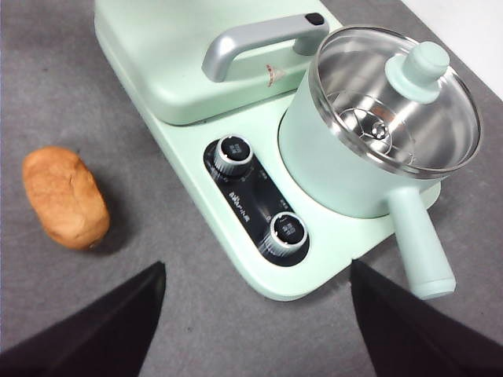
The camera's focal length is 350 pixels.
Let's figure out how wide the lid @ (421, 122) is. Report lengths in metres. Tell me briefly.
I'd say 0.156 m.
Roughly how long would you say the potato @ (65, 198) is? Report lengths in metres. Tell me briefly.
0.093 m.
Give me the range from the camera to the lid @ (421, 122). Report lengths in metres. Tell me briefly.
Maybe 0.341 m.
